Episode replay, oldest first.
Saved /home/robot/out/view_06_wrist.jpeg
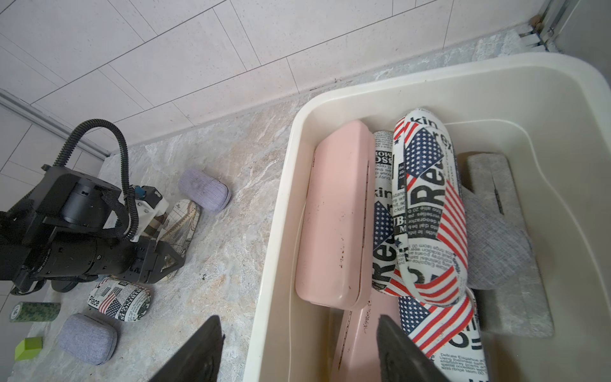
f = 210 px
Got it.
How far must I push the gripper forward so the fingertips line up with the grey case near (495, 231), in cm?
8
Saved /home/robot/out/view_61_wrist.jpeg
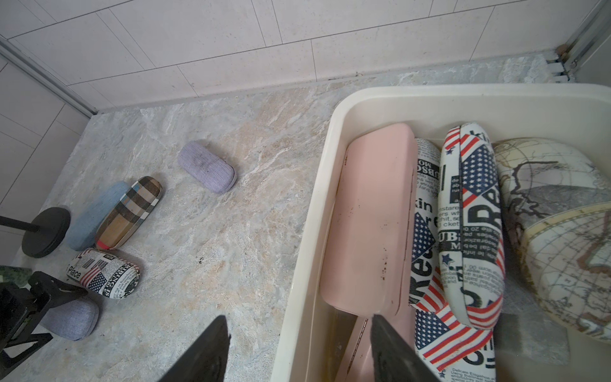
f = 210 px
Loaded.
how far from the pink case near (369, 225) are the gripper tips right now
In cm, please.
11
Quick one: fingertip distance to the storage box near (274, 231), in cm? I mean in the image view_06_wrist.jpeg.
10
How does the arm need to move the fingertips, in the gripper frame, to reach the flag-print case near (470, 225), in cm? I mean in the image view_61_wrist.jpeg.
right by 13; up by 0; forward by 7
